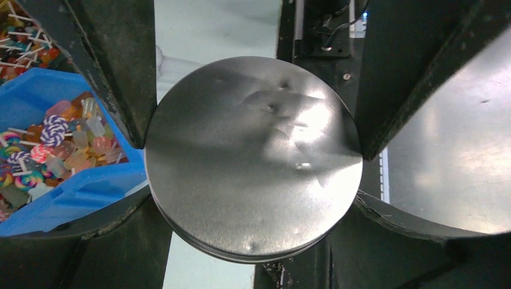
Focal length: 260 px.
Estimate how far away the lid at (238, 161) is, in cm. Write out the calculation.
Real span: about 7.7 cm
Endpoints: (148, 178), (358, 139)
Apparent span = sqrt((358 - 148)^2 + (178 - 139)^2) = 214 px
Depth = focal length * real span / apparent span = 260 * 7.7 / 214 = 9.4 cm
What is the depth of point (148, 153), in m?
0.092
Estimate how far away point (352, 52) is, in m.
0.381
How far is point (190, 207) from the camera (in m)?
0.085
